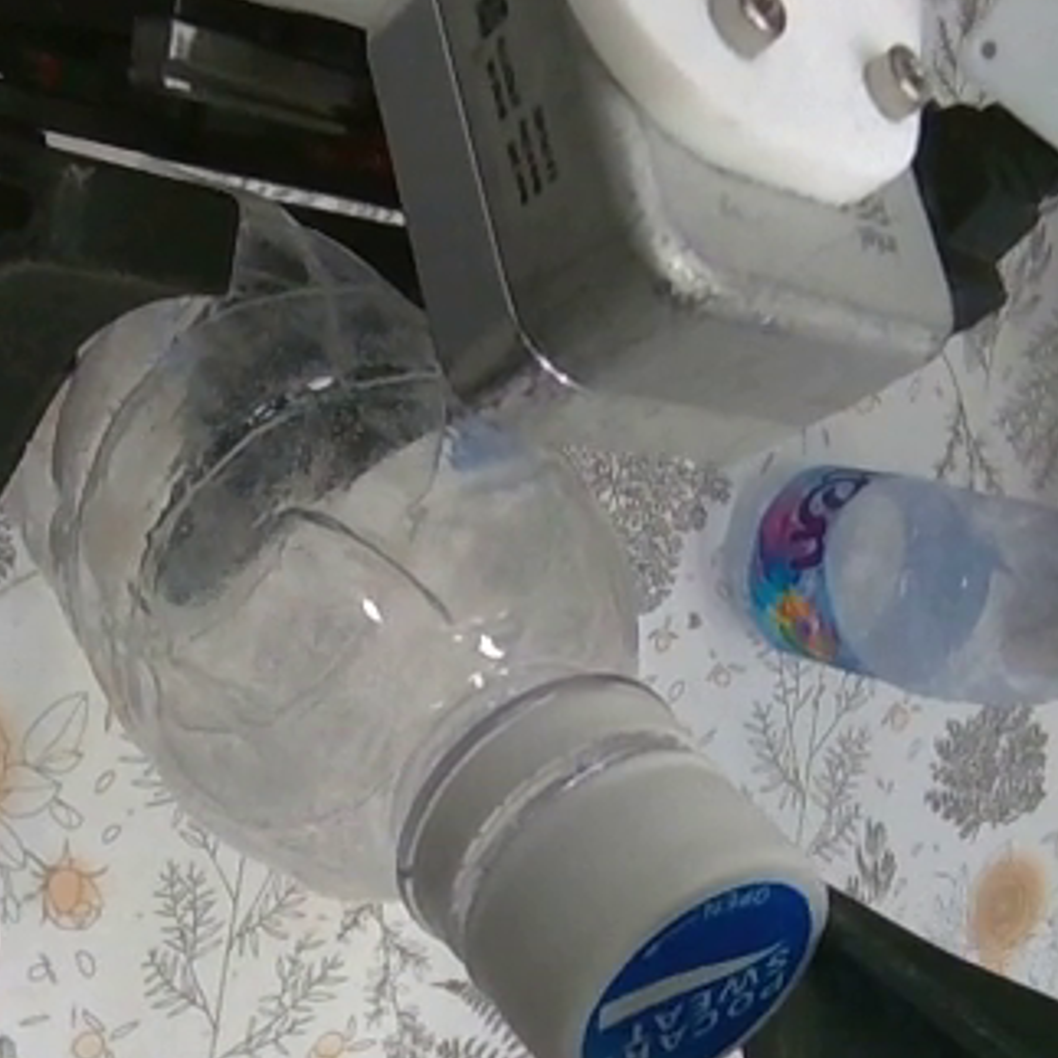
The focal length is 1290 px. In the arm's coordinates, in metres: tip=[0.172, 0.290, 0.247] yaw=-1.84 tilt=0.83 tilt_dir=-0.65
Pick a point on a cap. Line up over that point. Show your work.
Cap: at (637, 915)
Where the gripper would land: (352, 880)
Error right in the picture ≈ 0.004 m
Error up in the picture ≈ 0.009 m (as if seen from straight overhead; perspective puts the point's pixel below the landing spot)
Picture right, in the arm's axes = (cos(yaw), sin(yaw)) = (cos(-1.84), sin(-1.84)) = (-0.266, -0.964)
Picture up, in the arm's axes = (-sin(yaw), cos(yaw)) = (0.964, -0.266)
Move = error right · picture right + error up · picture up = 0.004 · (-0.266, -0.964) + 0.009 · (0.964, -0.266) = (0.008, -0.006) m
Target = tip + move = (0.172, 0.290) + (0.008, -0.006) = (0.180, 0.284) m
Distance to move = √(0.008² + (-0.006)²) = 0.010 m
Lined up before moving (within 0.02 m)? 0.010 < 0.02, so yes
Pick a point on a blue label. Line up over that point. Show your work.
Blue label: at (725, 964)
Where the gripper would land: (352, 880)
Error right in the picture ≈ 0.013 m
Error up in the picture ≈ 0.004 m
Picture right, in the arm's axes = (cos(yaw), sin(yaw)) = (cos(-1.84), sin(-1.84)) = (-0.266, -0.964)
Picture up, in the arm's axes = (-sin(yaw), cos(yaw)) = (0.964, -0.266)
Move = error right · picture right + error up · picture up = 0.013 · (-0.266, -0.964) + 0.004 · (0.964, -0.266) = (0.000, -0.014) m
Target = tip + move = (0.172, 0.290) + (0.000, -0.014) = (0.172, 0.276) m
Distance to move = √(0.000² + (-0.014)²) = 0.014 m
Lined up before moving (within 0.02 m)? 0.014 < 0.02, so yes
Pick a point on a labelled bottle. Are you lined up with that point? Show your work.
Labelled bottle: at (345, 601)
Where the gripper would land: (352, 880)
Error right in the picture ≈ -0.008 m
Error up in the picture ≈ 0.033 m
Picture right, in the arm's axes = (cos(yaw), sin(yaw)) = (cos(-1.84), sin(-1.84)) = (-0.266, -0.964)
Picture up, in the arm's axes = (-sin(yaw), cos(yaw)) = (0.964, -0.266)
Move = error right · picture right + error up · picture up = -0.008 · (-0.266, -0.964) + 0.033 · (0.964, -0.266) = (0.034, -0.001) m
Target = tip + move = (0.172, 0.290) + (0.034, -0.001) = (0.206, 0.289) m
Distance to move = √(0.034² + (-0.001)²) = 0.034 m
Lined up (within 0.02 m)? 0.034 ≥ 0.02, so no
